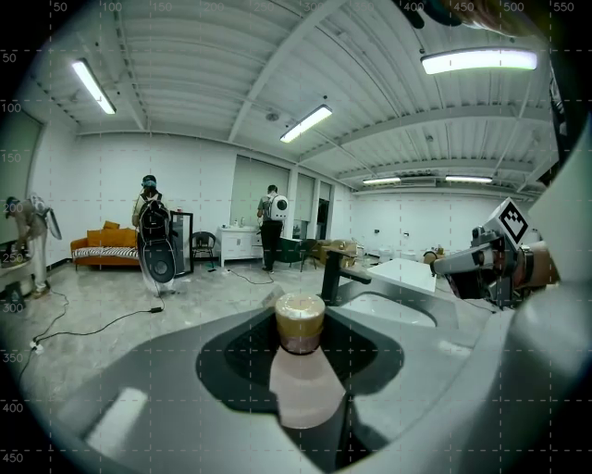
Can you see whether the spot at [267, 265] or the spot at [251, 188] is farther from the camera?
The spot at [251, 188].

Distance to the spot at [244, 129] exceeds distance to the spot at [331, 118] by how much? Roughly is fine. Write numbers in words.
Forty-three centimetres.

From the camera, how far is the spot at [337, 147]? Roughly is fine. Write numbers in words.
Two hundred fifty-four centimetres.

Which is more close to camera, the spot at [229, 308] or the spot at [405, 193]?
The spot at [229, 308].

